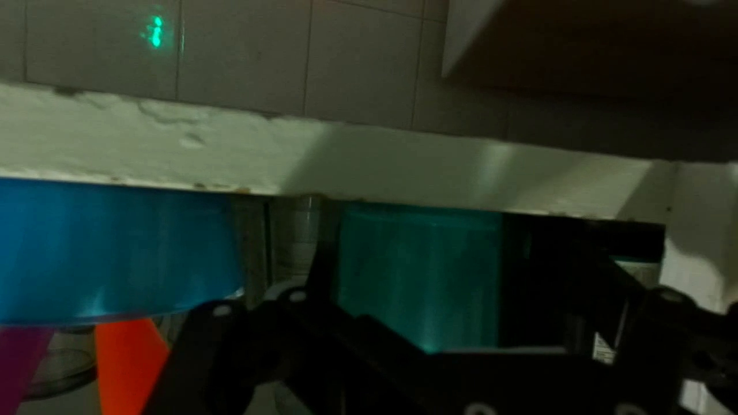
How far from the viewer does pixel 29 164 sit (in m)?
0.092

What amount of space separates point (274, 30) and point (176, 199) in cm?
25.3

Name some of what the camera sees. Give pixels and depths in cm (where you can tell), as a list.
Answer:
- teal cup [420, 277]
- blue container [115, 253]: 14.3 cm
- lowest shelf [374, 164]: 11.5 cm

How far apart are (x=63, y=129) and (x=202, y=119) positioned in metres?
0.028

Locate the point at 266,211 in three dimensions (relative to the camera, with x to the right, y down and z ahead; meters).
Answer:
(-0.070, 0.001, 0.280)

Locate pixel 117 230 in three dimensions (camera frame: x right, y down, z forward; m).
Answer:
(-0.088, 0.007, 0.145)

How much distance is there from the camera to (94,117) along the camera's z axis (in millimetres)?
94

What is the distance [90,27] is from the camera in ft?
1.077

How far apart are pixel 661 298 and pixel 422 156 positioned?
0.247 feet

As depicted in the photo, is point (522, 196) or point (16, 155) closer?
point (16, 155)

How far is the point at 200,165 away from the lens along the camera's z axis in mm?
102

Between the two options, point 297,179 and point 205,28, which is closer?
point 297,179

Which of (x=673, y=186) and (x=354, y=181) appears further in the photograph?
(x=673, y=186)

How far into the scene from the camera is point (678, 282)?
15.1 cm

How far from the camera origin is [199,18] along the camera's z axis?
348mm

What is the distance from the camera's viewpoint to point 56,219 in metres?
0.138

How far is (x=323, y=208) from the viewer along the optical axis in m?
0.357

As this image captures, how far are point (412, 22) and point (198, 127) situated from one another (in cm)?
34.1
